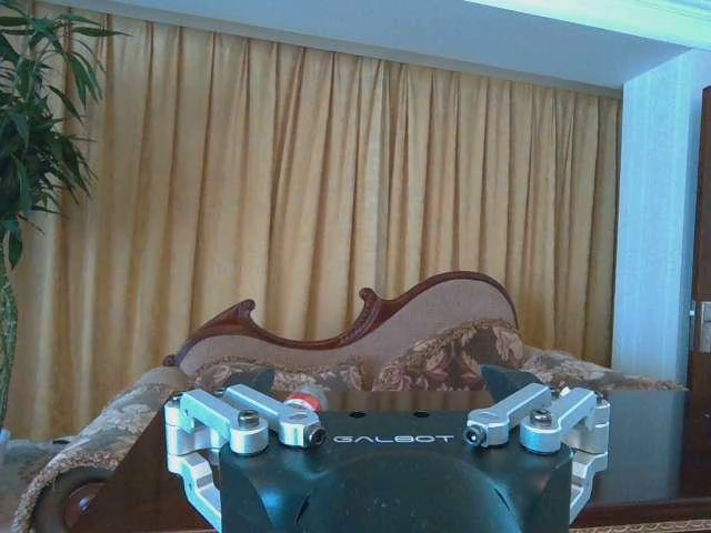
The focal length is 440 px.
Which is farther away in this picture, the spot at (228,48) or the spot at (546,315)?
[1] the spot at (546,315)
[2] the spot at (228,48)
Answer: 1
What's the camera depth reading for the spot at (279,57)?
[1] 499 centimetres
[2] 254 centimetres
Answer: 2
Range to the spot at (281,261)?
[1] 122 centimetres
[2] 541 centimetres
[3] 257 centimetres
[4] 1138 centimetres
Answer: 3
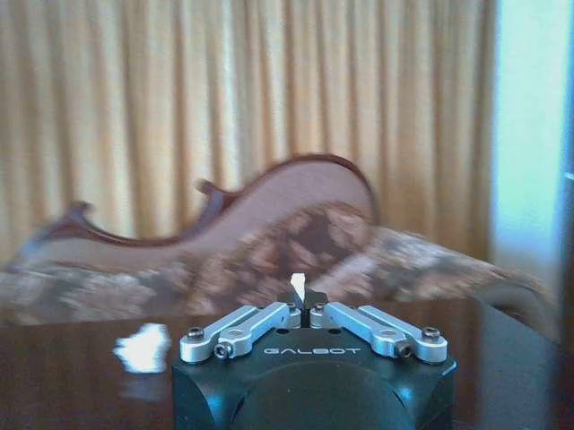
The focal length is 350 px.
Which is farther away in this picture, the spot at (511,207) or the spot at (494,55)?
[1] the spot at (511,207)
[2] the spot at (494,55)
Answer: 2
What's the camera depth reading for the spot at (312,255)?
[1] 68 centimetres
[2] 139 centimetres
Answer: 2
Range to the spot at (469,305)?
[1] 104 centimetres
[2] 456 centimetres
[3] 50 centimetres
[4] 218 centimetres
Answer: 3
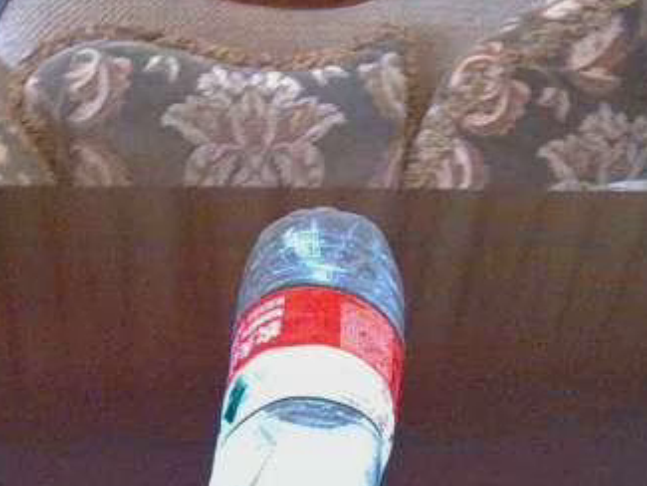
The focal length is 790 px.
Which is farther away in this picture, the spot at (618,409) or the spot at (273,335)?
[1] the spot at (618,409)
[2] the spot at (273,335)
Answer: 1
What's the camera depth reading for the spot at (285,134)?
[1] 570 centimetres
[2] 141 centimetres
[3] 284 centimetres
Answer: 2
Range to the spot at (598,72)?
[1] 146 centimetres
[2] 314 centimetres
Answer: 1
